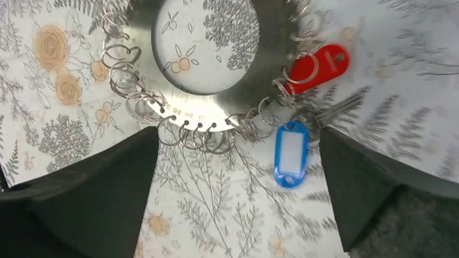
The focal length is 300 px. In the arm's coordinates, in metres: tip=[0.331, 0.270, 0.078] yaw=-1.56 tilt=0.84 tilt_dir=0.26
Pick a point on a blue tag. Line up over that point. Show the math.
Blue tag: at (292, 135)
Where the gripper would land: (265, 117)
Gap right in the picture ≈ 0.020 m
Gap up in the picture ≈ -0.012 m
Picture right, in the arm's axes = (cos(yaw), sin(yaw)) = (cos(-1.56), sin(-1.56)) = (0.011, -1.000)
Picture up, in the arm's axes = (-sin(yaw), cos(yaw)) = (1.000, 0.011)
Move = gap right × picture right + gap up × picture up = 0.020 × (0.011, -1.000) + (-0.012) × (1.000, 0.011) = (-0.012, -0.020) m
Goal = tip + move = (0.331, 0.270) + (-0.012, -0.020) = (0.319, 0.250) m
Length of the move = √((-0.012)² + (-0.020)²) = 0.023 m
Lined up already (within 0.02 m)? 0.023 ≥ 0.02, so no
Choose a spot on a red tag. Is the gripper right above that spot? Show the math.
Red tag: at (332, 56)
Where the gripper would land: (265, 117)
Gap right in the picture ≈ 0.046 m
Gap up in the picture ≈ 0.042 m
Picture right, in the arm's axes = (cos(yaw), sin(yaw)) = (cos(-1.56), sin(-1.56)) = (0.011, -1.000)
Picture up, in the arm's axes = (-sin(yaw), cos(yaw)) = (1.000, 0.011)
Move = gap right × picture right + gap up × picture up = 0.046 × (0.011, -1.000) + 0.042 × (1.000, 0.011) = (0.043, -0.046) m
Goal = tip + move = (0.331, 0.270) + (0.043, -0.046) = (0.374, 0.224) m
Length of the move = √(0.043² + (-0.046)²) = 0.063 m
Lined up (within 0.02 m)? 0.063 ≥ 0.02, so no
